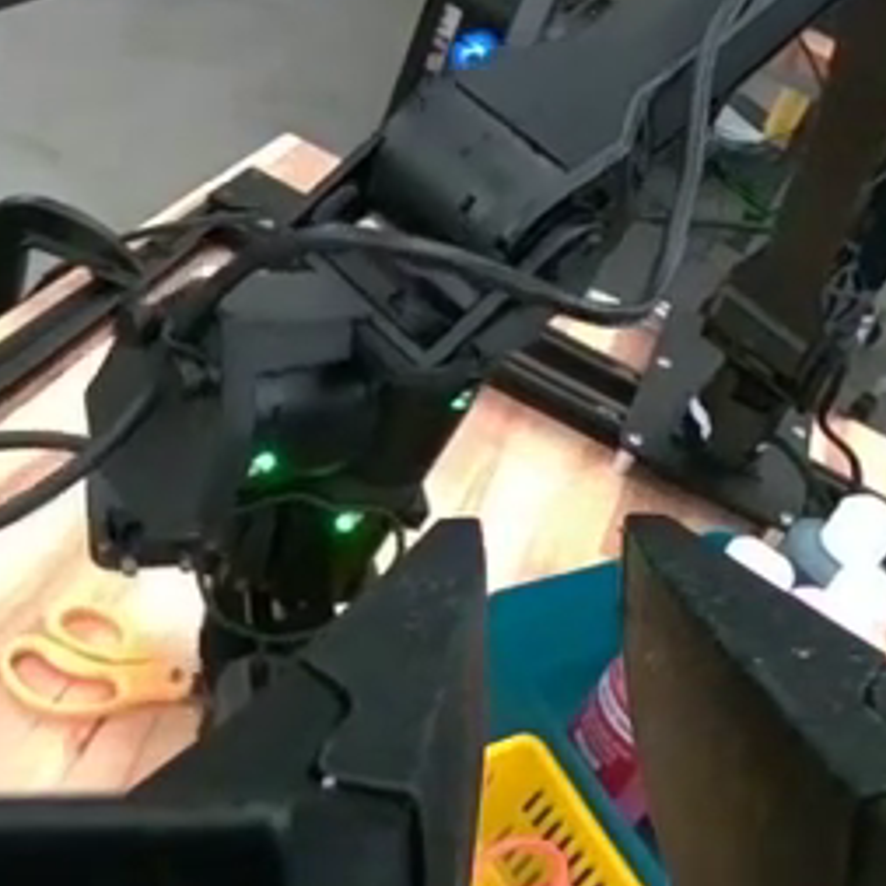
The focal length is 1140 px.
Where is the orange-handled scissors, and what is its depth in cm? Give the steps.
Location: (110, 674)
Edge pixels: (66, 716), (127, 626)
Size in the image = sqrt((127 - 66)**2 + (716 - 626)**2) = 109 px
True size ~ 4.8 cm
Distance = focal length * true size / size in the image = 1140 * 4.8 / 109 = 50.2 cm
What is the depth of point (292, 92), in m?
3.060
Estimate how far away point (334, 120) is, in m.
3.014
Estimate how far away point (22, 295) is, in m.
0.686
